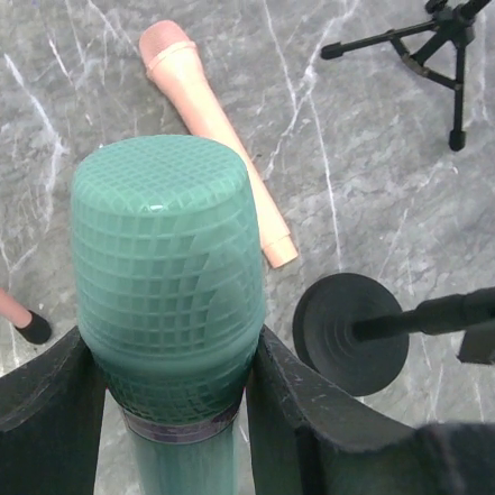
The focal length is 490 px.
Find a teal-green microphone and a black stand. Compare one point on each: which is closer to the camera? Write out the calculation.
Teal-green microphone: at (167, 255), depth: about 9.0 cm
Black stand: at (451, 25), depth: about 44.9 cm
Compare the depths: 9.0 < 44.9
Closer to the camera: teal-green microphone
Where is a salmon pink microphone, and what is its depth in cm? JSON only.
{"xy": [167, 47], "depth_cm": 40.2}
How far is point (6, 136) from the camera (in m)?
0.400
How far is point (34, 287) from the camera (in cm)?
37.9
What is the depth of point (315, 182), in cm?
46.6
